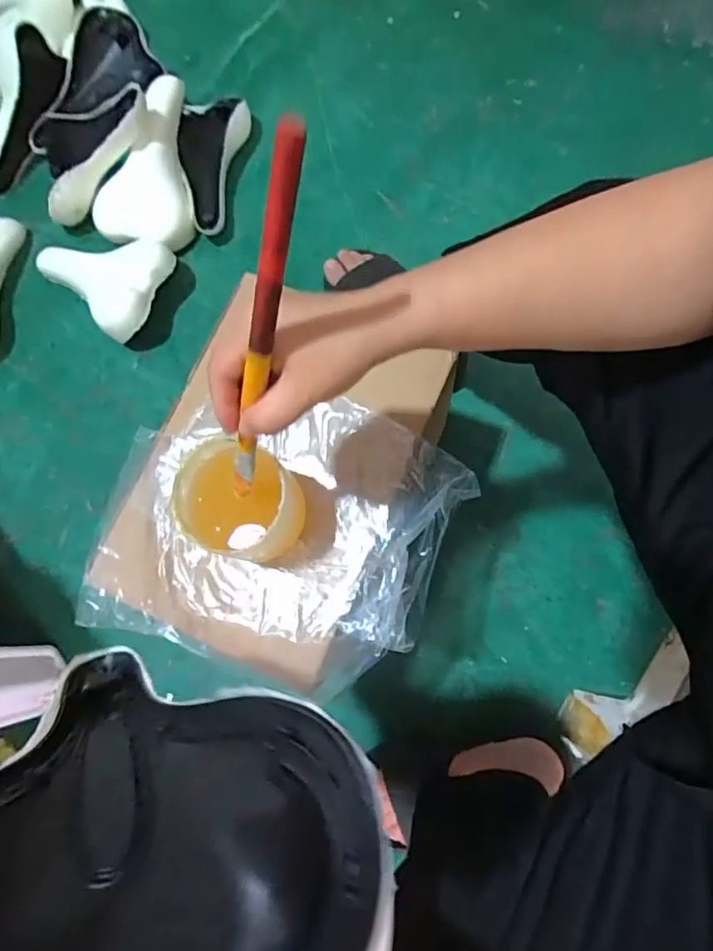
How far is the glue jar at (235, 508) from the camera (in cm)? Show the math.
Edges: (172, 502), (306, 502)
Real size ≈ 11.6 cm
Apparent size = 306 - 172 = 134 px
Focal length ≈ 530 px
Distance from the camera = focal length · real size / apparent size = 530 · 11.6 / 134 = 45.9 cm
